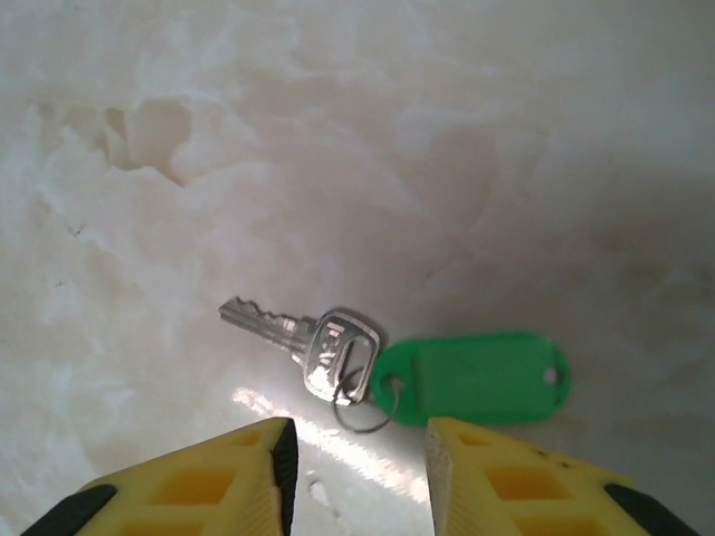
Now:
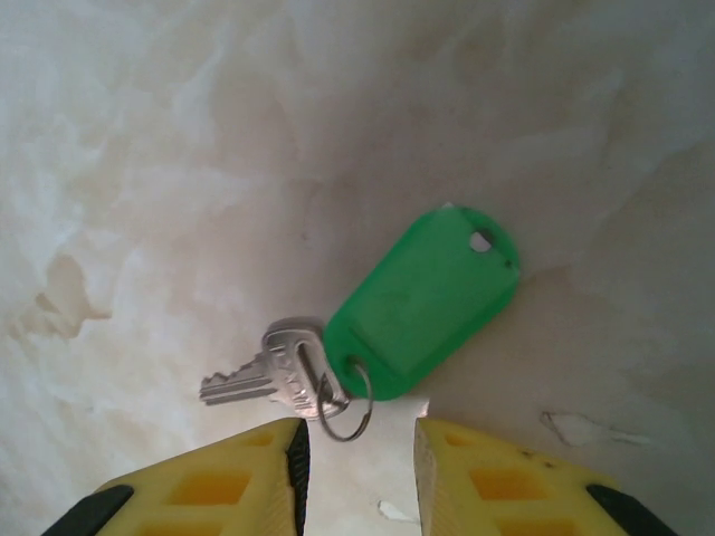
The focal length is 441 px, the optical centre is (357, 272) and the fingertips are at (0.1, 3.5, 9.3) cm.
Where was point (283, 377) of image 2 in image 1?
[319, 349]
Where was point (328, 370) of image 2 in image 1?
[364, 371]
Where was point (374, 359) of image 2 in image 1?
[412, 389]
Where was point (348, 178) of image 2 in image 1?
[495, 269]
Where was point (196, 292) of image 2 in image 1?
[294, 235]
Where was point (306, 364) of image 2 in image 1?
[347, 354]
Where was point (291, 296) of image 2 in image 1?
[376, 300]
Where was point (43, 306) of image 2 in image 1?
[110, 121]
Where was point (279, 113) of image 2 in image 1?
[484, 192]
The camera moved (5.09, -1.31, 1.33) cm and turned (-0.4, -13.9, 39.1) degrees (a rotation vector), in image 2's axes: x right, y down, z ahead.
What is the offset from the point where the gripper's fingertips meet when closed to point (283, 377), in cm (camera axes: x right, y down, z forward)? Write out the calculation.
Same point in image 1: (319, 349)
Lens distortion: small
Without the rotation = (319, 349) rotated by (0.4, 13.9, -39.1) degrees = (476, 319)
Parallax in x = 476 − 283 = 193 px
Pixels from centre = 476 − 357 = 119 px
Depth = (focal length × move right − pixels from centre × move ahead) ÷ parallax = (441 × 5.09 − 119 × 1.33) ÷ 193 = (2244.69 − 158.27) ÷ 193 = 2086.42 ÷ 193 = 10.8 cm
Right of the camera = (x − centre x) × depth ÷ focal length = (283 − 357) × 10.8 ÷ 441 = -1.8 cm
Down from the camera = (y − centre y) × depth ÷ focal length = (377 − 272) × 10.8 ÷ 441 = 2.6 cm
Offset = (right, down, depth) − fingertips = (-1.8, 2.6, 10.8) − (0.1, 3.5, 9.3) = (-1.9, -0.9, 1.5) cm
Between the fingers? no
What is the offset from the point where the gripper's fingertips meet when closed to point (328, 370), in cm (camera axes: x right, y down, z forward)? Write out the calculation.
Same point in image 1: (364, 371)
Lens distortion: small
Without the rotation = (364, 371) rotated by (0.4, 13.9, -39.1) degrees = (529, 309)
Parallax in x = 529 − 328 = 201 px
Pixels from centre = 529 − 357 = 172 px
Depth = (focal length × move right − pixels from centre × move ahead) ÷ parallax = (441 × 5.09 − 172 × 1.33) ÷ 201 = (2244.69 − 228.76) ÷ 201 = 2015.93 ÷ 201 = 10.0 cm
Right of the camera = (x − centre x) × depth ÷ focal length = (328 − 357) × 10.0 ÷ 441 = -0.7 cm
Down from the camera = (y − centre y) × depth ÷ focal length = (370 − 272) × 10.0 ÷ 441 = 2.2 cm
Offset = (right, down, depth) − fingertips = (-0.7, 2.2, 10.0) − (0.1, 3.5, 9.3) = (-0.8, -1.3, 0.7) cm
Between the fingers? maybe
